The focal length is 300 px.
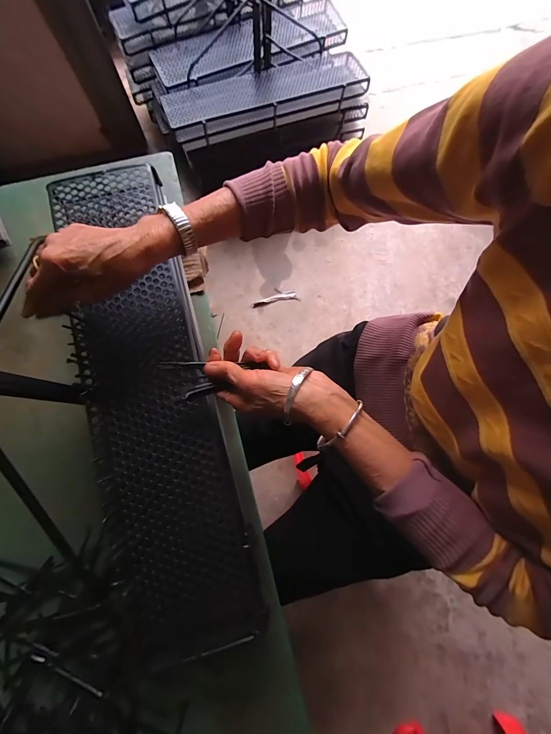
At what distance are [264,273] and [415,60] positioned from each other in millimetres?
1323

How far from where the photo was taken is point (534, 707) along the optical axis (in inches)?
35.02

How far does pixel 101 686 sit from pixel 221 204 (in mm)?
574

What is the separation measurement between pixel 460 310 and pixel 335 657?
1.138m

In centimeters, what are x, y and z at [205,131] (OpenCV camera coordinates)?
(-20.5, -69.1, 88.7)

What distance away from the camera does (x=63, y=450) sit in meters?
0.435

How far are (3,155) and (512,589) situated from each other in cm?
180.7

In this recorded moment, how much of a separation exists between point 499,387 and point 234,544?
30.3cm

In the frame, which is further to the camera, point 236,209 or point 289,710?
point 289,710

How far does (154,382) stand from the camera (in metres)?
0.366

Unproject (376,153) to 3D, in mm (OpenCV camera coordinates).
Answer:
(88, -186, 264)

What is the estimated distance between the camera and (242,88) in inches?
37.23

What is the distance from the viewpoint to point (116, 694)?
36.9 centimetres

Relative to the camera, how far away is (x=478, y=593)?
10.29 inches

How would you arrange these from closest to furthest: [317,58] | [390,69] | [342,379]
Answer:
[342,379] → [317,58] → [390,69]

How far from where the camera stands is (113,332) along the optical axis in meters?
0.380

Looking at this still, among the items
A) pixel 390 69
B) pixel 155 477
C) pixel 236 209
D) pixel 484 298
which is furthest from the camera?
pixel 390 69

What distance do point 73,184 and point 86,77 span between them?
0.995 meters

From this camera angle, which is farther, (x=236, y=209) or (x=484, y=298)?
(x=236, y=209)

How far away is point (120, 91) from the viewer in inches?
42.12

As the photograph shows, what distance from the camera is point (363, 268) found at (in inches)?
46.10

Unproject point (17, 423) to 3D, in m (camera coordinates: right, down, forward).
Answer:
(-0.349, 0.077, 0.409)
